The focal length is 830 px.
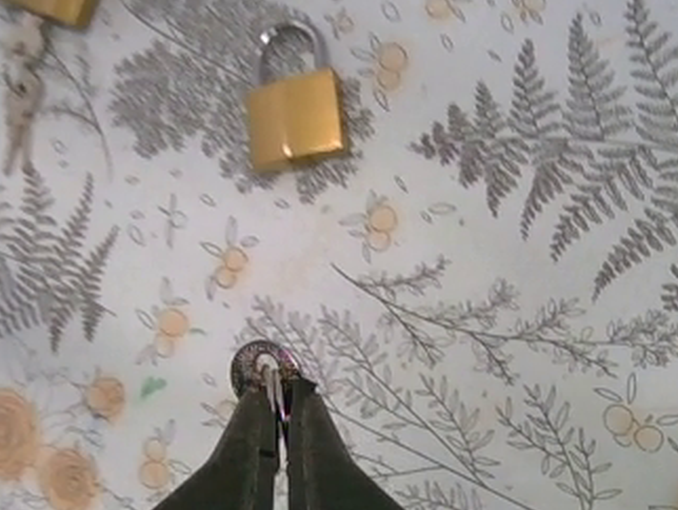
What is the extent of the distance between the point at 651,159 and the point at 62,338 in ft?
0.79

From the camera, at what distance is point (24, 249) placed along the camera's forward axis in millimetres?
360

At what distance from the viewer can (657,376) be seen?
0.865 feet

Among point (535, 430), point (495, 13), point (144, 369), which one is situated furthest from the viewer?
point (144, 369)

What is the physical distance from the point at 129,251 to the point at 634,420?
8.00 inches

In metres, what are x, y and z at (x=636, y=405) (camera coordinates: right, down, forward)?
(0.094, 0.048, 0.264)

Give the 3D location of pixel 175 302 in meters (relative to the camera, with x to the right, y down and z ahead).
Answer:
(-0.066, 0.019, 0.329)

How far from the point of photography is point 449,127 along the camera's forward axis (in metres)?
0.30

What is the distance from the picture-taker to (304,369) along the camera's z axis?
305mm

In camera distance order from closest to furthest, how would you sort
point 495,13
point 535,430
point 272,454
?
point 272,454, point 535,430, point 495,13

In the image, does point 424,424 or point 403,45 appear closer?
point 424,424

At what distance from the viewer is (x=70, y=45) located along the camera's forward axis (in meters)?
0.37

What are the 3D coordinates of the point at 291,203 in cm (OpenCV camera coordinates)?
(-1.8, -1.9, 31.7)

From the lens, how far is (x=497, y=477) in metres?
0.28

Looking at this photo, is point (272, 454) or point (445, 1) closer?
point (272, 454)

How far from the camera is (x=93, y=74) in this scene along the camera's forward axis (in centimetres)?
35.9

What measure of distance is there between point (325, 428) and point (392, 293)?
0.17 metres

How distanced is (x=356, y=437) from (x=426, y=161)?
0.334ft

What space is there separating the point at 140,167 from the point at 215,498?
26.7 centimetres

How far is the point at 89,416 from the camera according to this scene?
0.34 m

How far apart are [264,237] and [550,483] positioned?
13.6 cm

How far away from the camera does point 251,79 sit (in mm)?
331

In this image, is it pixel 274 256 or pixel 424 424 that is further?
pixel 274 256
